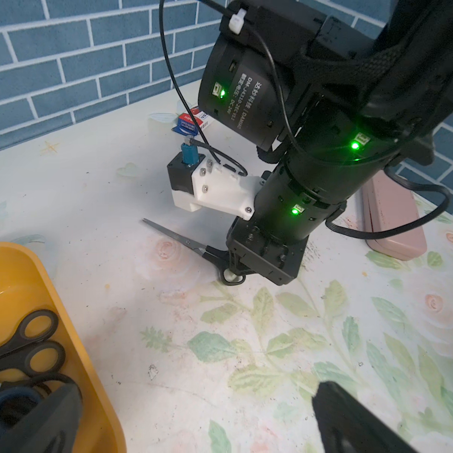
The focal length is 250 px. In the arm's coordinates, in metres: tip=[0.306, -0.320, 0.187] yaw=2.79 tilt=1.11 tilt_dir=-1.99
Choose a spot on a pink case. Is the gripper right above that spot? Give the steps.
Pink case: at (389, 205)
Going straight down, the gripper lands at: (171, 417)
Error right in the picture ~ 0.312 m
Error up in the picture ~ 0.250 m
Picture right, in the arm's axes = (cos(yaw), sin(yaw)) = (cos(2.79), sin(2.79)) = (-0.939, 0.344)
Picture up, in the arm's axes = (-sin(yaw), cos(yaw)) = (-0.344, -0.939)
Move = error right * picture right + error up * picture up = 0.312 * (-0.939, 0.344) + 0.250 * (-0.344, -0.939) = (-0.379, -0.127) m
Target = tip + move = (0.306, -0.320) + (-0.379, -0.127) = (-0.073, -0.447) m
Length of the move = sqrt((-0.379)**2 + (-0.127)**2) = 0.400 m
Lined up (within 0.02 m)? 0.400 >= 0.02, so no
